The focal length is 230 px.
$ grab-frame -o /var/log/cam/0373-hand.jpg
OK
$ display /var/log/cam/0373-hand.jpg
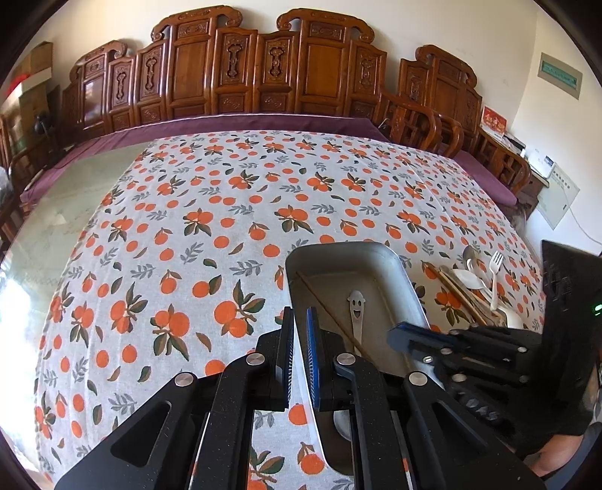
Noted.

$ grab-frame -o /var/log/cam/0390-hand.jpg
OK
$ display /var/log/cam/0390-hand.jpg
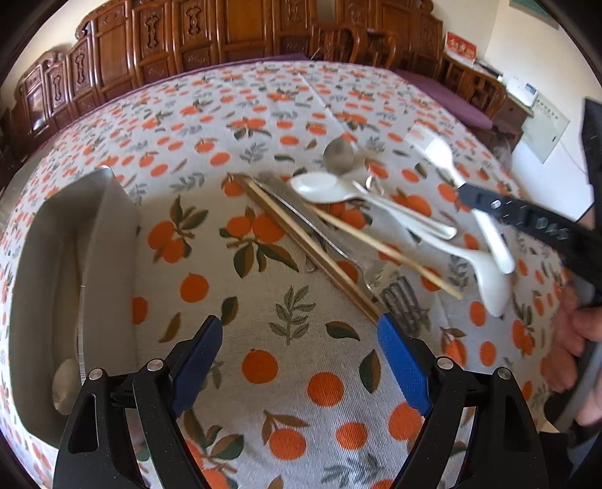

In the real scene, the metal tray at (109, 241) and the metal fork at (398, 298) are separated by 7.9 inches, point to point.
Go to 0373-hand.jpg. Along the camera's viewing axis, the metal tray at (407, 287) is 8.5 inches out.
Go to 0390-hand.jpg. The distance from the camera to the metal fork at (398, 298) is 5.8 inches.
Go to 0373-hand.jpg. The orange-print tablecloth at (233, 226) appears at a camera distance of 12.3 inches.
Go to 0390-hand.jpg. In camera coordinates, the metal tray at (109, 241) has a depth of 4.5 inches.
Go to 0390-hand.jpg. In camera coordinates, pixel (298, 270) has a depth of 6.1 inches.
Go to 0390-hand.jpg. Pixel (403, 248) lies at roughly 6.6 inches from the camera.
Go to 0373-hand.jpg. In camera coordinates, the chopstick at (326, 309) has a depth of 9.6 inches.
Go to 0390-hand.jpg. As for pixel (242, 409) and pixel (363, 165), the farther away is pixel (363, 165).
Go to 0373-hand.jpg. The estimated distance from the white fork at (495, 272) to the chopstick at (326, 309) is 13.4 inches.
